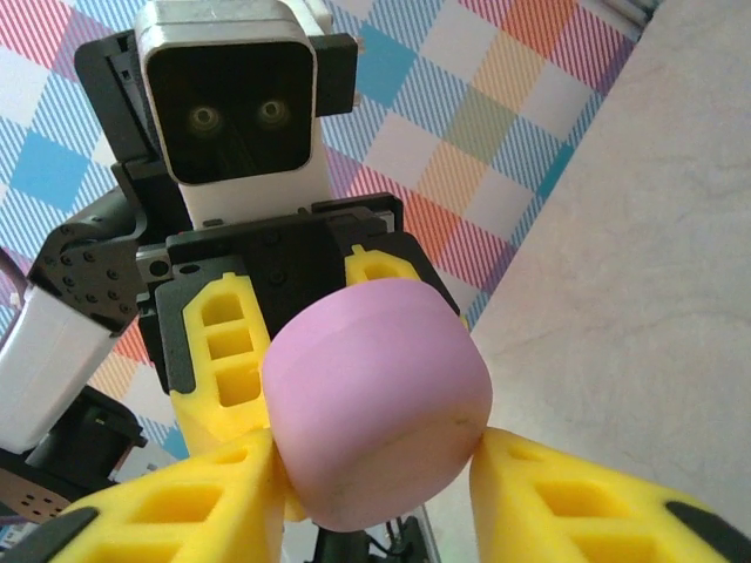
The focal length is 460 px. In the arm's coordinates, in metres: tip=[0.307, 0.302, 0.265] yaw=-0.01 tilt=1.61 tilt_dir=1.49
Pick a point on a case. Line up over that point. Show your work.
Case: pixel (376, 405)
Where the gripper would land: (416, 474)
Gap right in the image: about 0.020 m (as if seen from straight overhead; perspective puts the point's pixel left of the landing spot)
Gap up in the image: about -0.014 m (as if seen from straight overhead; perspective puts the point's pixel above the landing spot)
Image right, in the arm's axes = (cos(yaw), sin(yaw)) = (cos(-0.01), sin(-0.01)) = (1.000, -0.010)
Image up, in the arm's axes = (-sin(yaw), cos(yaw)) = (0.010, 1.000)
Move = gap right * image right + gap up * image up = 0.020 * (1.000, -0.010) + (-0.014) * (0.010, 1.000) = (0.020, -0.014) m
Goal = tip + move = (0.307, 0.302) + (0.020, -0.014) = (0.327, 0.288) m
Distance to move = sqrt(0.020^2 + (-0.014)^2) = 0.024 m
Lined up before moving (within 0.02 m)? 0.024 >= 0.02, so no
